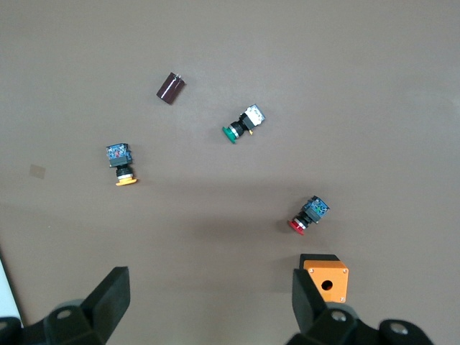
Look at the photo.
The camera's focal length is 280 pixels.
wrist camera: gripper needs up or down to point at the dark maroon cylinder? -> Up.
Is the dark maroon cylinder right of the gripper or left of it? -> Left.
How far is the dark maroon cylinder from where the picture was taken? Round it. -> 0.51 m.
